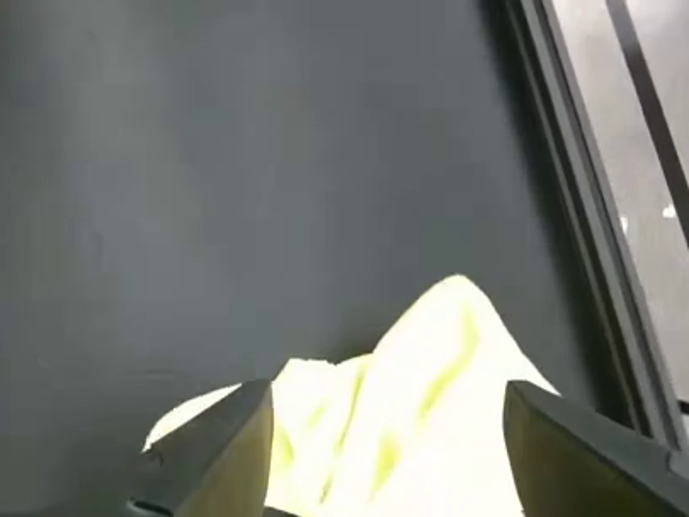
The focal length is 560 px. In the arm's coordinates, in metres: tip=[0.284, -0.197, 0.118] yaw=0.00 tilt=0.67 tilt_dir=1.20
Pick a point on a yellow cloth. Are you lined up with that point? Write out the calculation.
Yellow cloth: at (392, 468)
Going straight down, the gripper lands at: (309, 423)
Error right in the image ≈ 0.027 m
Error up in the image ≈ -0.014 m
Image right, in the arm's axes = (cos(yaw), sin(yaw)) = (cos(0.00), sin(0.00)) = (1.000, 0.000)
Image up, in the arm's axes = (-sin(yaw), cos(yaw)) = (0.000, 1.000)
Move = error right × image right + error up × image up = 0.027 × (1.000, 0.000) + (-0.014) × (0.000, 1.000) = (0.027, -0.014) m
Goal = tip + move = (0.284, -0.197) + (0.027, -0.014) = (0.311, -0.211) m
Length of the move = √(0.027² + (-0.014)²) = 0.030 m
Lined up (within 0.02 m)? 0.030 ≥ 0.02, so no
